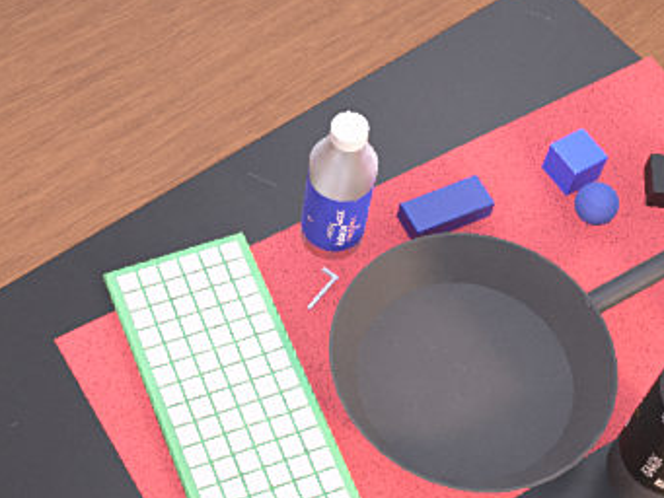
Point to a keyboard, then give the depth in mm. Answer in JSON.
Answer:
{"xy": [252, 450], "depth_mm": 1104}

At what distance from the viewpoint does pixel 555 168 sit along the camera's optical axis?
1276 mm

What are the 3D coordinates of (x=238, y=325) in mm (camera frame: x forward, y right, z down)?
(1162, -80, 66)

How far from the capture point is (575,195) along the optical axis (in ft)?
4.213

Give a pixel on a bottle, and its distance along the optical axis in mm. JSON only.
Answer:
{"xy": [339, 189], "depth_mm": 1127}

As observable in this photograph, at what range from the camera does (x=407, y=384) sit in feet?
3.812

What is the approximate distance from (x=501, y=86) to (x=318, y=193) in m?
0.290

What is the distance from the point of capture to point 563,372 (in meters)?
1.182

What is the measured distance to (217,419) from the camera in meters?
1.119

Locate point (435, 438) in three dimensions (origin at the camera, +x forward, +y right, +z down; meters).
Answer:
(1.138, 0.085, 0.157)

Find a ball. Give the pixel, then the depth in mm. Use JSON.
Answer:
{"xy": [596, 203], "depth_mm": 1237}

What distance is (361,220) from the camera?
1.183 metres

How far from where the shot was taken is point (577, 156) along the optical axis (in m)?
1.260

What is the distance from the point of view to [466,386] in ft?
3.826

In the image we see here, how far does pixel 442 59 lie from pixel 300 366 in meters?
0.378

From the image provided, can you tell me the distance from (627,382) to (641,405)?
125 mm
